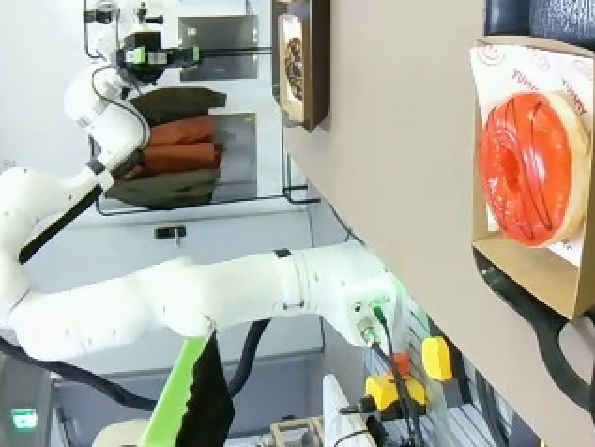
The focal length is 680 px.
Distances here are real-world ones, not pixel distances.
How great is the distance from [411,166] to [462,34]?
0.547 ft

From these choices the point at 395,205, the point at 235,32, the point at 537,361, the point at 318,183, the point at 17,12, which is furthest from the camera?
the point at 235,32

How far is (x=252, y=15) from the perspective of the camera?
4103mm

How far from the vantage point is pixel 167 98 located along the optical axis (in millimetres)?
4045

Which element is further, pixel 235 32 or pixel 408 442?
pixel 235 32

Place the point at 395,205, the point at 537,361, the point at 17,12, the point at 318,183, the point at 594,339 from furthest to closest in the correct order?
the point at 17,12 → the point at 318,183 → the point at 395,205 → the point at 537,361 → the point at 594,339

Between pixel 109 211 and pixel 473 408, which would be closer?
pixel 473 408

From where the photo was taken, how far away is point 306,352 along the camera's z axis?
538.8cm

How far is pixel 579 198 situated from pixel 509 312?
0.18m

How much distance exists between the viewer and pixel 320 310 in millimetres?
1140

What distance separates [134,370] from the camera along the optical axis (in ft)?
15.05

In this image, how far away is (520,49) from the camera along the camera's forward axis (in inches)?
14.63

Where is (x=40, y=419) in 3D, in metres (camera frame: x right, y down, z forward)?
(-1.730, 1.313, 4.218)

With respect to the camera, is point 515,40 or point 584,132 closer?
point 584,132

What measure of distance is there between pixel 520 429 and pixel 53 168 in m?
3.84

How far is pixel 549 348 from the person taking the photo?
38.5 centimetres

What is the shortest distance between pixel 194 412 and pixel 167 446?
14 millimetres

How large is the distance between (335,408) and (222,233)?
3.26 meters

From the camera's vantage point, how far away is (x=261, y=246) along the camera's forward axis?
4675 mm

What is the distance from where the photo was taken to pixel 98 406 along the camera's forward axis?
4624 mm

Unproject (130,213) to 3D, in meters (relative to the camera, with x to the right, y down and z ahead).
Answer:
(-1.097, -0.055, 4.388)

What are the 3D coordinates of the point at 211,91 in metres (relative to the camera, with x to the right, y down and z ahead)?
(-0.545, -0.808, 4.152)

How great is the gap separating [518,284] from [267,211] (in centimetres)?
420.8
